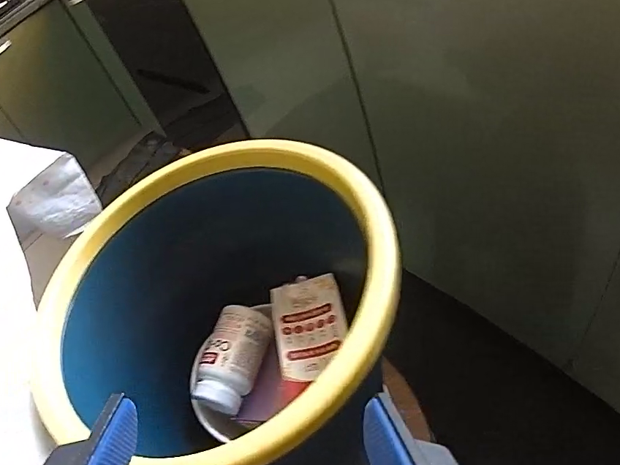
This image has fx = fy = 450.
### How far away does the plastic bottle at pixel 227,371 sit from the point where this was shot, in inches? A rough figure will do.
14 in.

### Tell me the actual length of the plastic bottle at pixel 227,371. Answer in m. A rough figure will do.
0.09 m.

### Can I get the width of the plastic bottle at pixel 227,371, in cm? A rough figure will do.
5 cm.

